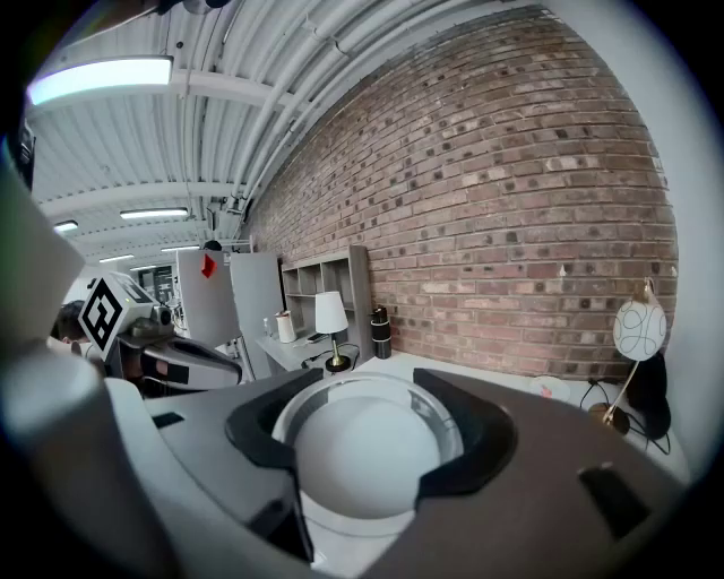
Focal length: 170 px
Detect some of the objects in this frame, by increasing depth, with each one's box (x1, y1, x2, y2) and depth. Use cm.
1. table lamp with white shade: [316, 291, 352, 373], 75.1 cm
2. black cylindrical bottle: [371, 305, 391, 360], 80.1 cm
3. black cap: [370, 305, 388, 323], 80.3 cm
4. gray wooden cubby shelf: [282, 245, 373, 365], 106.9 cm

